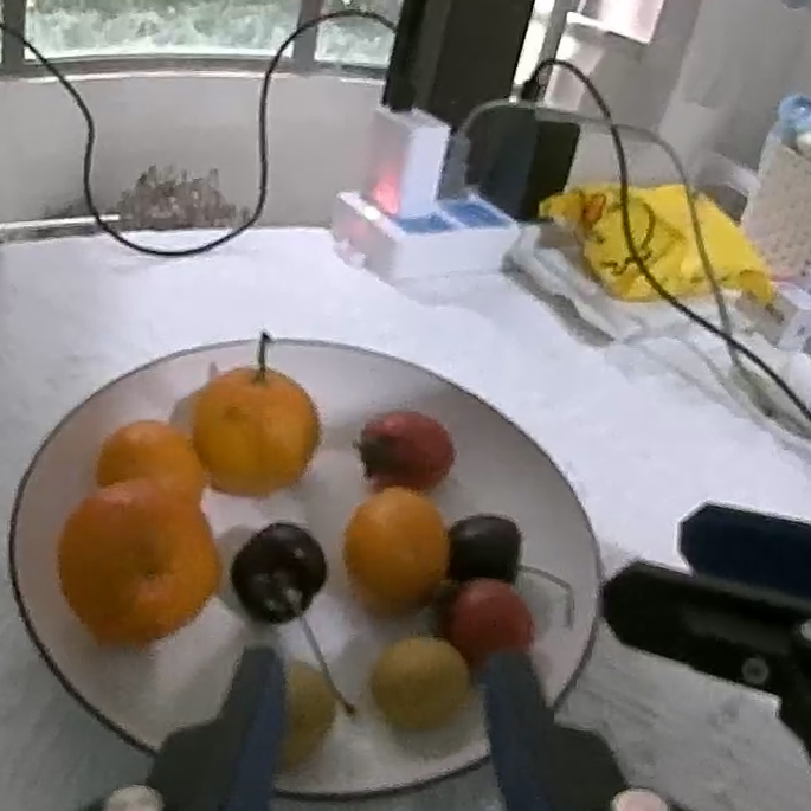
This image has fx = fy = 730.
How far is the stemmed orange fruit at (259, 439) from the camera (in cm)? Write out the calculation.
Physical span ≈ 4.3 cm
Endpoints: (225, 371), (284, 489)
Span in the image = √((284 − 225)² + (489 − 371)²) = 132 px
Distance from the camera = focal length × physical span / span in the image = 730 × 4.3 / 132 = 23.8 cm
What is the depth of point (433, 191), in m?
0.39
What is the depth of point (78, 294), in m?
0.33
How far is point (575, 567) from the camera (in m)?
0.22
